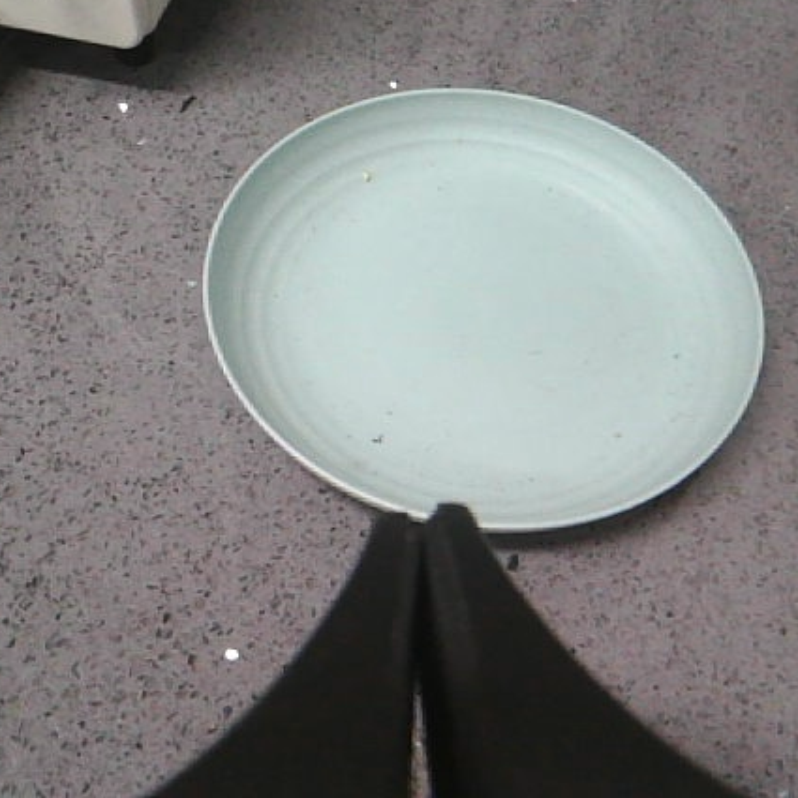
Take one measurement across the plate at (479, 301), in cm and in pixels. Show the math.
Real span ~ 20.1 cm
Opposite edges: (205, 260), (760, 357)
Apparent span = sqrt((760 - 205)**2 + (357 - 260)**2) = 563 px
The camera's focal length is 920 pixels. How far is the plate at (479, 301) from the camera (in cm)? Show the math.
Depth = focal length * real span / apparent span = 920 * 20.1 / 563 = 32.8 cm
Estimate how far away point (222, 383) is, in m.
0.331
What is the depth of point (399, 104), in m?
0.393
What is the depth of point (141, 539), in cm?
29.4
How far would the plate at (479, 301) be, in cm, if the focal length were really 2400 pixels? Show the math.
Depth = focal length * real span / apparent span = 2400 * 20.1 / 563 = 85.7 cm
